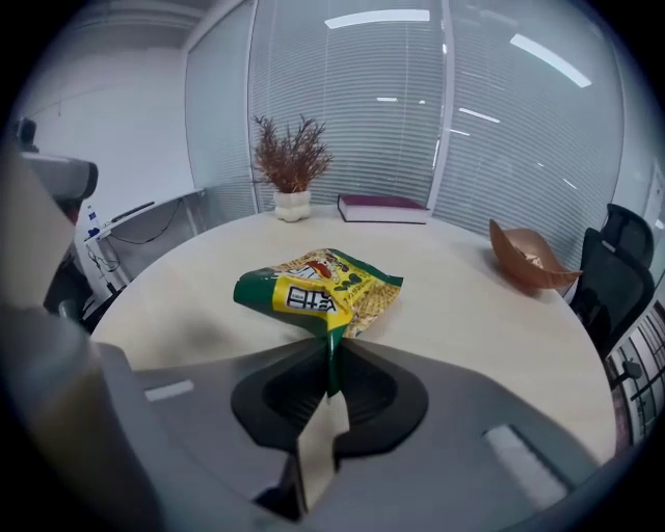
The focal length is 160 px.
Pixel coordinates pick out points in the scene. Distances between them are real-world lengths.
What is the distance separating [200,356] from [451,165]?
86.5cm

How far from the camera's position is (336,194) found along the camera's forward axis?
0.775 m

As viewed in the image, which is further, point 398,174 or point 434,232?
point 398,174

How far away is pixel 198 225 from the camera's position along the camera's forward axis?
149.8 cm

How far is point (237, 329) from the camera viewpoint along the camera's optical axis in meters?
0.148

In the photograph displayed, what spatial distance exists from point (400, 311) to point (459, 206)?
66.5 centimetres

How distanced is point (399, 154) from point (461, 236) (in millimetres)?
433

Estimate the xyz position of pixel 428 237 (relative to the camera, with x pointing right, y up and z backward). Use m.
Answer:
(0.238, 0.066, -0.361)

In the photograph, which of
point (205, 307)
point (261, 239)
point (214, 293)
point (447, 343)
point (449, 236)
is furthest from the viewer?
point (449, 236)

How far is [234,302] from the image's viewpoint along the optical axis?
0.178 meters

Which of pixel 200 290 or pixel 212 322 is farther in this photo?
pixel 200 290

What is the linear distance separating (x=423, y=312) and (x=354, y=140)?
0.747 metres

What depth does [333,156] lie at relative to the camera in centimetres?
67.5

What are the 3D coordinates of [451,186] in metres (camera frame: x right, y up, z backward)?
(0.486, 0.321, -0.529)

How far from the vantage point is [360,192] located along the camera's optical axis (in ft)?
2.361

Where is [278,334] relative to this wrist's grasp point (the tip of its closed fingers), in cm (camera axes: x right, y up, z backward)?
(-5.1, -2.0, -4.2)

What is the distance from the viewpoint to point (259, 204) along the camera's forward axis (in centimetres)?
102.5

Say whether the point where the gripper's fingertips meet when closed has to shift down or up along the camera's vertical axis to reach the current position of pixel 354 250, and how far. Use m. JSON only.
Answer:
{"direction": "up", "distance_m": 0.076}

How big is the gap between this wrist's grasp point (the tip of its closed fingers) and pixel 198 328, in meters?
0.156

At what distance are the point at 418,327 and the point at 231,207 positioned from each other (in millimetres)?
1517

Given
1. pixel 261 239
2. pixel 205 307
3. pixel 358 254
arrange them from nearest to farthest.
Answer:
pixel 205 307 < pixel 358 254 < pixel 261 239

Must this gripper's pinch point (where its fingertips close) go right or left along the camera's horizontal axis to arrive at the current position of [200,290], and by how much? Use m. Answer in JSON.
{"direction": "left", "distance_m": 0.195}

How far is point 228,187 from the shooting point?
1067 millimetres

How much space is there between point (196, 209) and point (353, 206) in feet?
6.387

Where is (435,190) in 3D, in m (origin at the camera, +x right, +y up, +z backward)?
(0.422, 0.304, -0.557)

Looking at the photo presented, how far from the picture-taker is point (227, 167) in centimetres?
96.5

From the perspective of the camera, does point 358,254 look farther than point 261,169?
No
